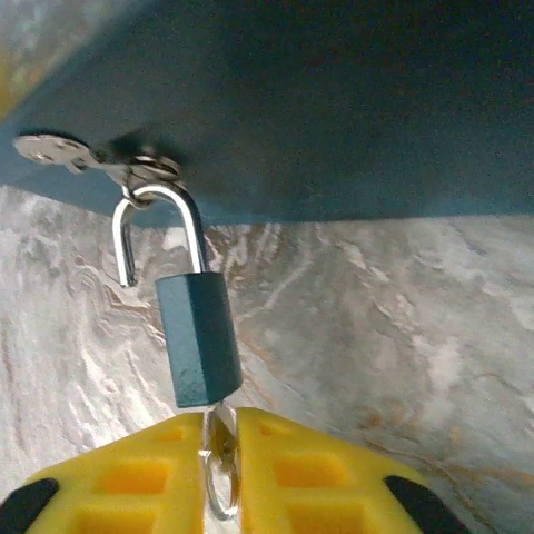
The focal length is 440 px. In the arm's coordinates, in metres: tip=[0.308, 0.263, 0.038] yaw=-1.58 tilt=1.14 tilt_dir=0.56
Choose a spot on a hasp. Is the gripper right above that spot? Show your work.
Hasp: pixel (70, 150)
Where the gripper would land: (289, 435)
Gap right in the image ≈ 0.000 m
Gap up in the image ≈ 0.055 m
Image right, in the arm's axes = (cos(yaw), sin(yaw)) = (cos(-1.58), sin(-1.58)) = (-0.009, -1.000)
Image up, in the arm's axes = (-sin(yaw), cos(yaw)) = (1.000, -0.009)
Move = gap right · image right + gap up · image up = 0.000 · (-0.009, -1.000) + 0.055 · (1.000, -0.009) = (0.055, 0.000) m
New position = tip + move = (0.308, 0.263) + (0.055, 0.000) = (0.363, 0.263) m
Distance to move = √(0.055² + 0.000²) = 0.055 m
Lined up (within 0.02 m)? 0.055 ≥ 0.02, so no
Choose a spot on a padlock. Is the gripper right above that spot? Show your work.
Padlock: pixel (198, 334)
Where the gripper would land: (289, 435)
Gap right in the image ≈ 0.013 m (measured parallel to the ground, though from here the point appears left of the landing spot)
Gap up in the image ≈ 0.016 m
Image right, in the arm's axes = (cos(yaw), sin(yaw)) = (cos(-1.58), sin(-1.58)) = (-0.009, -1.000)
Image up, in the arm's axes = (-sin(yaw), cos(yaw)) = (1.000, -0.009)
Move = gap right · image right + gap up · image up = 0.013 · (-0.009, -1.000) + 0.016 · (1.000, -0.009) = (0.016, -0.013) m
New position = tip + move = (0.308, 0.263) + (0.016, -0.013) = (0.324, 0.250) m
Distance to move = √(0.016² + (-0.013)²) = 0.021 m
Lined up (within 0.02 m)? 0.021 ≥ 0.02, so no
